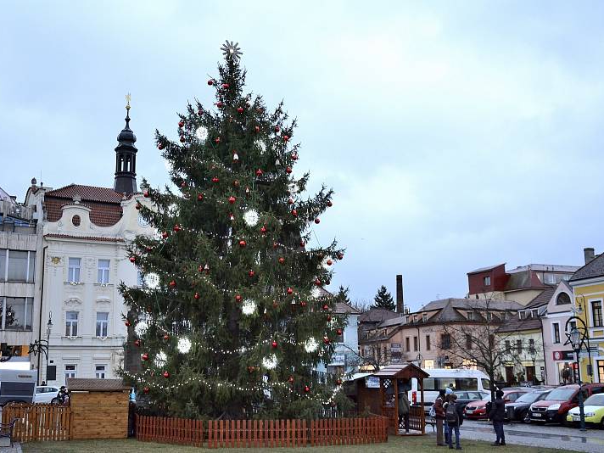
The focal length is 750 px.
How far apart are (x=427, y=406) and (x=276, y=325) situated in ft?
81.1

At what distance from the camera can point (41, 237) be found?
54.8m

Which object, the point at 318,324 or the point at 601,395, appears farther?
the point at 601,395

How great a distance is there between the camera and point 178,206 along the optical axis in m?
22.9

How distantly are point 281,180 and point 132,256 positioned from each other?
5098 millimetres

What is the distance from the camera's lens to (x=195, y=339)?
2067 cm

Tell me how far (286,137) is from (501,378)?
5062 cm

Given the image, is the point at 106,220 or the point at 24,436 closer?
the point at 24,436

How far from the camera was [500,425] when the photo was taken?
72.8 feet

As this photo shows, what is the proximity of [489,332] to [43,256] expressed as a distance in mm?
40052

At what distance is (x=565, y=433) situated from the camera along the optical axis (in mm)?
27988

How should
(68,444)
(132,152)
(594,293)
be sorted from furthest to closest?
(132,152)
(594,293)
(68,444)

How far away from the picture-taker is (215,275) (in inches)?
849

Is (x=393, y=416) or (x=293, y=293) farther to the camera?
(x=393, y=416)

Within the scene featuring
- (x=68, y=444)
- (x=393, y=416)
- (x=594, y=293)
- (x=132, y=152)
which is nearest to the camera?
(x=68, y=444)

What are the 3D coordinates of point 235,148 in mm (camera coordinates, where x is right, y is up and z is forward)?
(-2036, 2374, 22941)

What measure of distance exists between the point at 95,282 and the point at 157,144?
3352 centimetres

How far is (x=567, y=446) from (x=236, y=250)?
1133cm

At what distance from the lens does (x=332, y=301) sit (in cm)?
2211

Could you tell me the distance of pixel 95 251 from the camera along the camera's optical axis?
55.7 metres

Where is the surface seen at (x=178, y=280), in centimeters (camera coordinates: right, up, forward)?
(-362, -158, 2203)

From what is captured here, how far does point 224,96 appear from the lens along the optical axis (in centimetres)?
2423

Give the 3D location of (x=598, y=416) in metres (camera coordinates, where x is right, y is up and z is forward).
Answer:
(11.88, -7.60, 29.83)
